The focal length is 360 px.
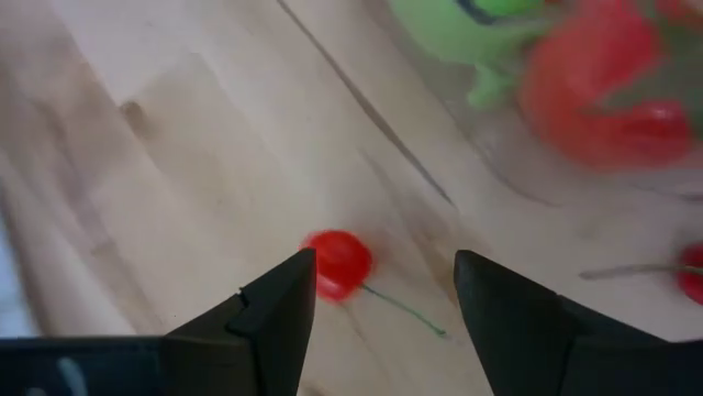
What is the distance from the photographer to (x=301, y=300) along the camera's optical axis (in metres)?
0.085

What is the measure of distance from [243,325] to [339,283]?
0.188ft

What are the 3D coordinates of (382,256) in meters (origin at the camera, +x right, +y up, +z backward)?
(0.011, -0.021, -0.134)

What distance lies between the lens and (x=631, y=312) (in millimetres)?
118

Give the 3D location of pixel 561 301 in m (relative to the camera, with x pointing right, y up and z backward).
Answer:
(0.042, -0.020, -0.071)

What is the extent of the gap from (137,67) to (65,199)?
0.222ft

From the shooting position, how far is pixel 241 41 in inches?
6.09

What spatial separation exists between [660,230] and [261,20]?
0.174m

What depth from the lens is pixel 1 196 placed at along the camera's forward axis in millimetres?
163

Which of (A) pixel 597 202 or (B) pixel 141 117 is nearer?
(A) pixel 597 202

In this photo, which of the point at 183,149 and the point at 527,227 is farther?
the point at 183,149

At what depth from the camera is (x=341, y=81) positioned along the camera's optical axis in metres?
0.145

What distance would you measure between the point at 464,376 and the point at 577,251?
0.059 meters

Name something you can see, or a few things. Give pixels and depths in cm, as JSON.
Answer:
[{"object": "small red cherry", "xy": [337, 264], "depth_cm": 11.7}]

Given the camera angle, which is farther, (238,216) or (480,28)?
(238,216)

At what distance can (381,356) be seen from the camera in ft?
0.424

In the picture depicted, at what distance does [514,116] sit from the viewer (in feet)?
0.434

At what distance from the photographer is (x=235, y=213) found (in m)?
0.145
